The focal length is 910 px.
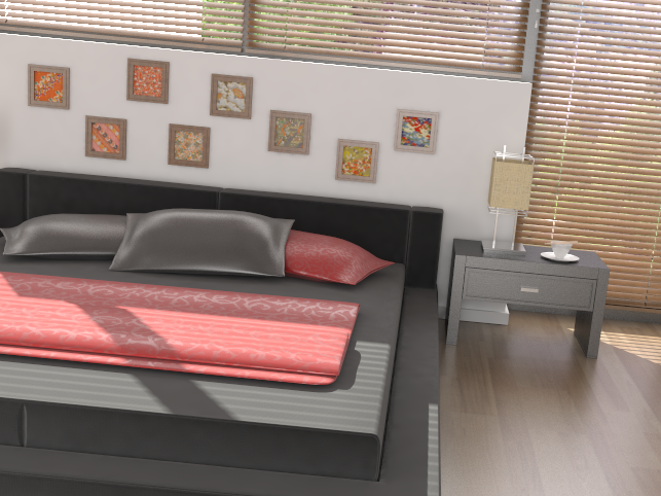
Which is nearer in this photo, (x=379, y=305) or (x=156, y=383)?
(x=156, y=383)

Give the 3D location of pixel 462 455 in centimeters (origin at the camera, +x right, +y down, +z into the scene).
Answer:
(43, 68, 297)

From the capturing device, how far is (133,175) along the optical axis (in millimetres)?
4631

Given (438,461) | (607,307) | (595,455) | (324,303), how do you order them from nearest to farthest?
(438,461) < (595,455) < (324,303) < (607,307)

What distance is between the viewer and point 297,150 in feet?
14.8

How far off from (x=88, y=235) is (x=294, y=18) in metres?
1.57

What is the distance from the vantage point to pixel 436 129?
14.5 ft

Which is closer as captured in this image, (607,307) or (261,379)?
(261,379)

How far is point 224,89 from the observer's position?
4.49 meters

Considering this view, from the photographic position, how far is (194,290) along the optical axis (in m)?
3.42

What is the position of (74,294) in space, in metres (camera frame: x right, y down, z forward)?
(-0.90, 0.17, 3.31)

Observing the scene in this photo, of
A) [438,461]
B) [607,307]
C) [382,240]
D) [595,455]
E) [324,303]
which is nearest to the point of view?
[438,461]

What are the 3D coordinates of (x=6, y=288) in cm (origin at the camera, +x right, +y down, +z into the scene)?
(-114, 15, 333)

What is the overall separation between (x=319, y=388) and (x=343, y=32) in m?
2.52

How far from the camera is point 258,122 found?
451cm

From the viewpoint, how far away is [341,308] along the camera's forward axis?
333 centimetres

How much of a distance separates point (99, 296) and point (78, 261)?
66 cm

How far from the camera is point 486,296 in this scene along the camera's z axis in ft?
13.5

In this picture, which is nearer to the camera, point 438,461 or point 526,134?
point 438,461

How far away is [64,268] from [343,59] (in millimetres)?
1772

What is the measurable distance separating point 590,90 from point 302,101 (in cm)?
146

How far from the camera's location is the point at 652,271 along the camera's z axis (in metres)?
4.72

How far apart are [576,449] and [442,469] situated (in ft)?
1.77
